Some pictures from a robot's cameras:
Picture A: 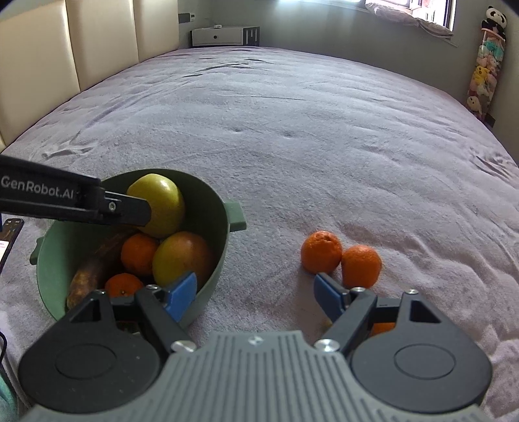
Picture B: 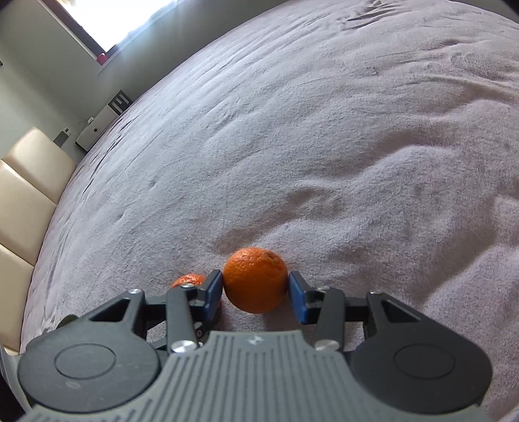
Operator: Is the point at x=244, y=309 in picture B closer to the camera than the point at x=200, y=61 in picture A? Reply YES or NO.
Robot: YES
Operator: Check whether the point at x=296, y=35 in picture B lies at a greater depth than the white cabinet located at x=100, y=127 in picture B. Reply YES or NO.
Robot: NO
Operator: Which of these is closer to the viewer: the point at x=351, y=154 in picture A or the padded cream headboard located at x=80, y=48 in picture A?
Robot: point at x=351, y=154 in picture A
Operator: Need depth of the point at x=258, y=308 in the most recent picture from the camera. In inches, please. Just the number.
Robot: 5.2
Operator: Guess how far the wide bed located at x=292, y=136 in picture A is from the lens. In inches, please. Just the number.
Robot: 17.5
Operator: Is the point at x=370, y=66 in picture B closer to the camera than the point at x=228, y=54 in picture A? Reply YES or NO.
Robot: YES
